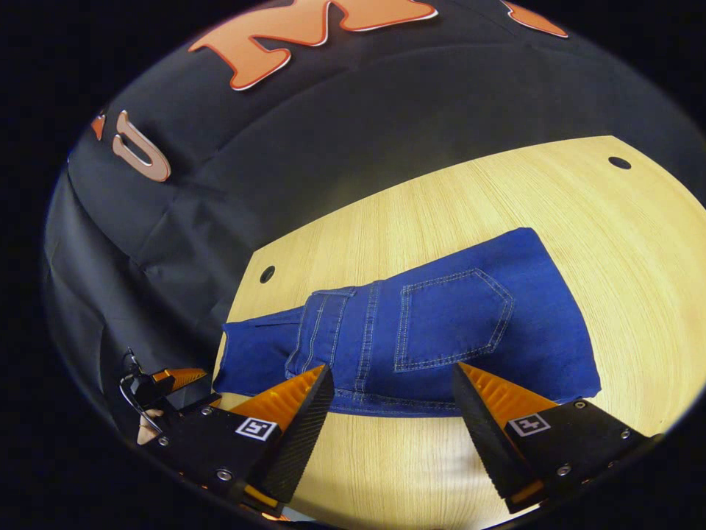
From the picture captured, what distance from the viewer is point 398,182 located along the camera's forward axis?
46.1cm

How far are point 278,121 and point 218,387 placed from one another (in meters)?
0.60

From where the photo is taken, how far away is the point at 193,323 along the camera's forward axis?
694 mm

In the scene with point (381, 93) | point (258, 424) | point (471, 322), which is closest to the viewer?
point (258, 424)

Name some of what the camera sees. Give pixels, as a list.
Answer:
- wooden table [635, 242]

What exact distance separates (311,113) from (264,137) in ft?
0.33

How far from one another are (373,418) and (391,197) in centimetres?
44.2

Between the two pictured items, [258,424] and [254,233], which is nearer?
[258,424]

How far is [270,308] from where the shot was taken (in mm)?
471

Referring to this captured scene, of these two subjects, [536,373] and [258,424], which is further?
[536,373]

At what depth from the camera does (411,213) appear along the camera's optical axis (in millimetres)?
407

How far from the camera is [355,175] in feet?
1.47

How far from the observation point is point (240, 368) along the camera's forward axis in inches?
14.93

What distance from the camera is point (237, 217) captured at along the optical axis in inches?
21.06

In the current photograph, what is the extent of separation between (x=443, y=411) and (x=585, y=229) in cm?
32.2

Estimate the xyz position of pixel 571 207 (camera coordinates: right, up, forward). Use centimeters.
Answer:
(32.1, 10.3, 22.8)

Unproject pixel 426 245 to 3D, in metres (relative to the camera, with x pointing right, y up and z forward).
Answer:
(0.112, 0.035, 0.348)

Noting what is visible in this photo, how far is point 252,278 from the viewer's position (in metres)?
0.59
